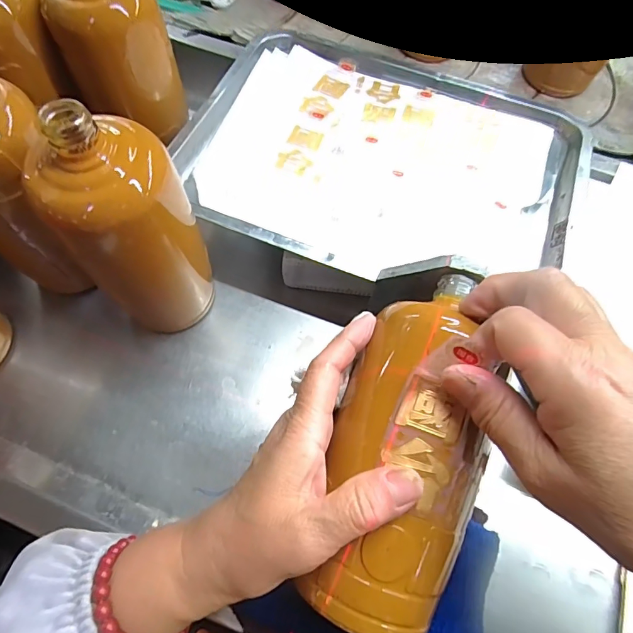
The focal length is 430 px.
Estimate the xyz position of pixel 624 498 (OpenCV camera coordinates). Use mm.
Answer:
(105, 62, 145)

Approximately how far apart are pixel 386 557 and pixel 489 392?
9.0 cm

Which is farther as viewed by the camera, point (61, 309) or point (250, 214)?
point (61, 309)

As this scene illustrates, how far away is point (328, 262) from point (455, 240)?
0.365 ft

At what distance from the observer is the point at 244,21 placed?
19.79 inches

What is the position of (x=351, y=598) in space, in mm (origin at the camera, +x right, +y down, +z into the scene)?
(16, 131, 198)

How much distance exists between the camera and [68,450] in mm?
326

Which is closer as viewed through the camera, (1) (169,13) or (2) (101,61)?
(2) (101,61)

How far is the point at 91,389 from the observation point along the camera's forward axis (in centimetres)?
35.2

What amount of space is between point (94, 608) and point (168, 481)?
117 millimetres

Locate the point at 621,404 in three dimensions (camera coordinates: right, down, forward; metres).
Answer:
(0.107, 0.031, 0.150)

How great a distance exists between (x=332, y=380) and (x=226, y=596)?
0.112 meters

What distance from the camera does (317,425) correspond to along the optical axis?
21.1cm

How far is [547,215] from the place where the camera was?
0.373 metres

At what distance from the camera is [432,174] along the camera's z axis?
38.6 cm

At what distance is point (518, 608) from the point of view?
293 mm

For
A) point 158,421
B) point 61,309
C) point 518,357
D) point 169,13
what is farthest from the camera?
point 169,13

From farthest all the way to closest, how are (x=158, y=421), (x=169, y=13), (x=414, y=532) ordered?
(x=169, y=13), (x=158, y=421), (x=414, y=532)

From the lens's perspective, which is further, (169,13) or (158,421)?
(169,13)

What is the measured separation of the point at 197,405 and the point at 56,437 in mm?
109

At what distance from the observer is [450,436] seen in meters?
0.204

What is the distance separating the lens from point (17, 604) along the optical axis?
0.640 ft

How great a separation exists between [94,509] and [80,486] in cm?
2.2
